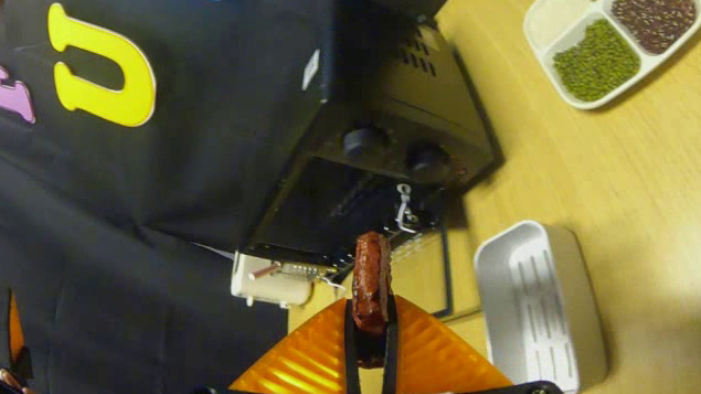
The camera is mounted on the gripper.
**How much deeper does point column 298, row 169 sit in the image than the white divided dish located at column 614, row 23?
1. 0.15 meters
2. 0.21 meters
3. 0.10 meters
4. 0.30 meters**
1

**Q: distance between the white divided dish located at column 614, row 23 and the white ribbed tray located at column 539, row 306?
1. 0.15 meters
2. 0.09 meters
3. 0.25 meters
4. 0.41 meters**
3

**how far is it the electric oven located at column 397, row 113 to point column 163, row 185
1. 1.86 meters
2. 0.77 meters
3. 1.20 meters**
2

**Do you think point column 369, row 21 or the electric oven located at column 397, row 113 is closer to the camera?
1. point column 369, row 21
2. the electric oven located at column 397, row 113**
2

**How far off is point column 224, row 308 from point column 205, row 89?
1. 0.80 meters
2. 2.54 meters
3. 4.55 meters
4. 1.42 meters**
1

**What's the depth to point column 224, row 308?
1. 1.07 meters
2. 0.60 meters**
1

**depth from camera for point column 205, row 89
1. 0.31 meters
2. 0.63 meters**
2

